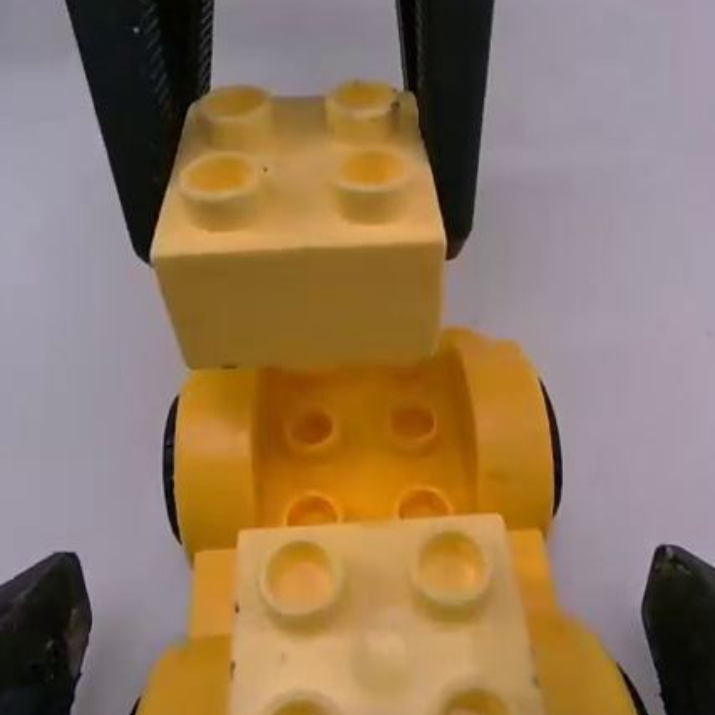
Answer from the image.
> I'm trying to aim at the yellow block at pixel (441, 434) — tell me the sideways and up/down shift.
right 0.011m; up 0.015m
